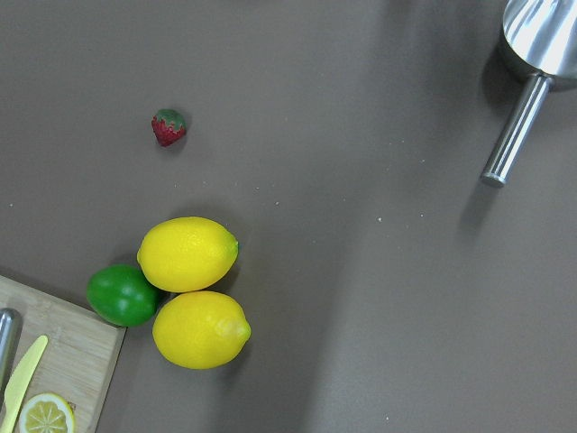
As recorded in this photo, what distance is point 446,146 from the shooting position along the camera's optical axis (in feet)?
1.235

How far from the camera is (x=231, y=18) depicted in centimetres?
42.5

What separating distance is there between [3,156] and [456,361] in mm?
510

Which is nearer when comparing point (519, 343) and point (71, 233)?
point (519, 343)

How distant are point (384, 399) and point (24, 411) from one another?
0.348 m

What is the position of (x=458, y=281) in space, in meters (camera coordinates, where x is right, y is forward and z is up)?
(0.148, 0.365, -0.058)

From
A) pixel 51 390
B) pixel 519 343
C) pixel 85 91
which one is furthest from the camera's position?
pixel 85 91

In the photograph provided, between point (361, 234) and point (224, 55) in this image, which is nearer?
point (361, 234)

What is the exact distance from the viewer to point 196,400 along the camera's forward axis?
0.398m

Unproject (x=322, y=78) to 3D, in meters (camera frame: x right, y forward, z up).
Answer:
(0.032, 0.402, 0.132)

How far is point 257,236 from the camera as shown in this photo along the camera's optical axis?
401mm

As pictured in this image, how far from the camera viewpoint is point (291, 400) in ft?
1.255

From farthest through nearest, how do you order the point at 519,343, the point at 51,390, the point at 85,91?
1. the point at 85,91
2. the point at 51,390
3. the point at 519,343

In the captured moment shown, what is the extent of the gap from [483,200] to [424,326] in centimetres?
12.2

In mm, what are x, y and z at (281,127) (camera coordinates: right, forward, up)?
(-8, 406, 85)

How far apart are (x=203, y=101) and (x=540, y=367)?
0.392 m

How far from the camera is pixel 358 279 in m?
0.381

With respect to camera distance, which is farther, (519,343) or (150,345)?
(150,345)

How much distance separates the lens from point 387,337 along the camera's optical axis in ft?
1.221

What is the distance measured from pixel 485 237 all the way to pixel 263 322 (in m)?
0.214

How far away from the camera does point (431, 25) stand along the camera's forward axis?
0.388 metres

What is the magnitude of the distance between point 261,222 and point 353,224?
0.088 m

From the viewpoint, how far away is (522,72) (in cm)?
33.2
